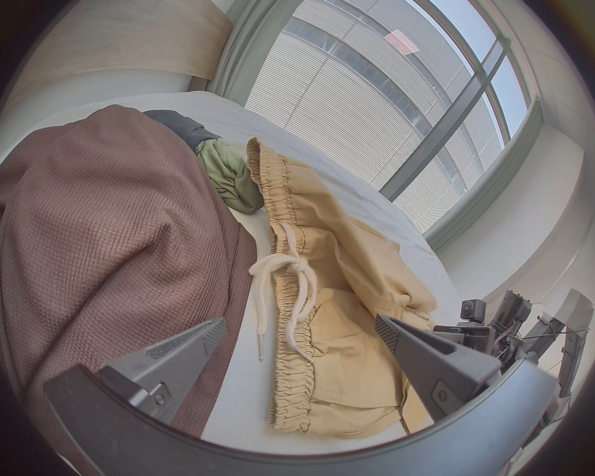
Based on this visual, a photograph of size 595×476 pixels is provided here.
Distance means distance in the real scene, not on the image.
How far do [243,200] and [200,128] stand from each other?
0.152 metres

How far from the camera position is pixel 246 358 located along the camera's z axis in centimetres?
10.3

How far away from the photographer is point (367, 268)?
0.467 feet

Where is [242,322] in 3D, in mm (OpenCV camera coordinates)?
(-46, 71, 122)

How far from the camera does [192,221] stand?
0.118 metres

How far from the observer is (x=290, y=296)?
0.469 feet

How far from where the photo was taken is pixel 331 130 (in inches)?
40.83

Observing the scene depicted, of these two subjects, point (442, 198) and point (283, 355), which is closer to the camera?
point (283, 355)

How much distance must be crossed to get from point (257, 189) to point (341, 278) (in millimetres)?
155

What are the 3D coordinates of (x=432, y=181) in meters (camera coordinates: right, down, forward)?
(1.277, -0.536, 1.182)

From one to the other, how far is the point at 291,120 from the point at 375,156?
738 mm

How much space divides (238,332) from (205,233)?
0.084 metres

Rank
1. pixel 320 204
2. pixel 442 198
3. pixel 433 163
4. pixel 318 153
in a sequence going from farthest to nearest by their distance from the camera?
pixel 442 198 > pixel 433 163 > pixel 318 153 > pixel 320 204

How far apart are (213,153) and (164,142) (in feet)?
0.215

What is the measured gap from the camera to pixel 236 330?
0.112 meters

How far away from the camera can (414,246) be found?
651 mm

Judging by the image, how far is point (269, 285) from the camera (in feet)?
0.503

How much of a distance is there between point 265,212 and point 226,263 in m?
0.120

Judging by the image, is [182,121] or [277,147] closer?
[182,121]

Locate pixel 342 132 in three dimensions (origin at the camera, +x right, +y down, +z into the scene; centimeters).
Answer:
(33.7, -78.7, 104.3)

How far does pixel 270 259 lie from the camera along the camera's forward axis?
14.6 centimetres

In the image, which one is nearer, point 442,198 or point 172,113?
point 172,113

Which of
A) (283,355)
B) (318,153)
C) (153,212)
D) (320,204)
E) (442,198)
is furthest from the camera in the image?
(442,198)
